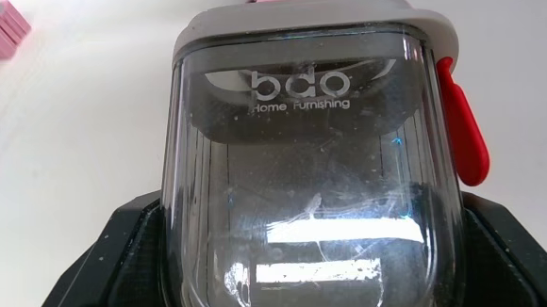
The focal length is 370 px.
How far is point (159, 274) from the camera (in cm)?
8.0
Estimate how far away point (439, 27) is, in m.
0.089
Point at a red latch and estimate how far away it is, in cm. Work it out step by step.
Location: (470, 151)
Endpoints: (446, 57), (478, 183)
Size in pixels = √((478 − 446)² + (183 − 57)²) = 130 px
True size ≈ 3.5 cm
Distance = focal length × true size / size in pixels = 370 × 3.5 / 130 = 10.0 cm
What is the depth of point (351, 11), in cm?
9.1
